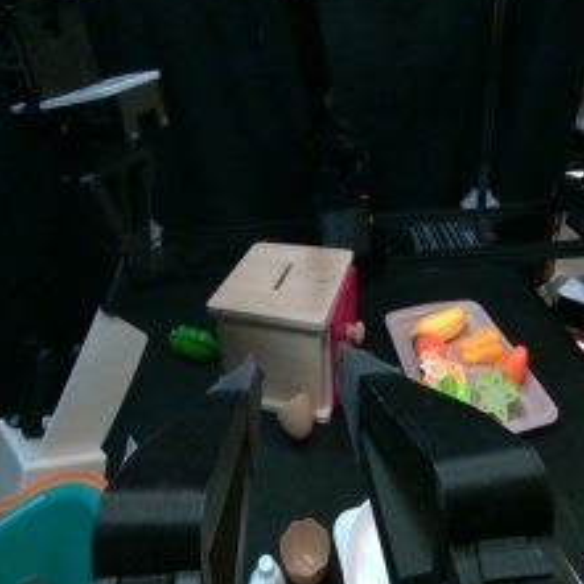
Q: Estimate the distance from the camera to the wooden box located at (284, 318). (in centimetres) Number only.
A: 46.9
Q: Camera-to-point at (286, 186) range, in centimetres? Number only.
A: 92.2
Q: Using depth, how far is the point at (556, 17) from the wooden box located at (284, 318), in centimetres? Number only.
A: 68.9
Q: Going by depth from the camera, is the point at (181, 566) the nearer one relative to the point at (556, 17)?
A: Yes
